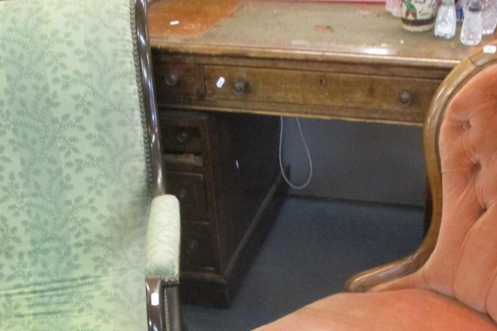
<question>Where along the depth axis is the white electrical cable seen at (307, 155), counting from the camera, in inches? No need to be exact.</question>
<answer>100 in</answer>
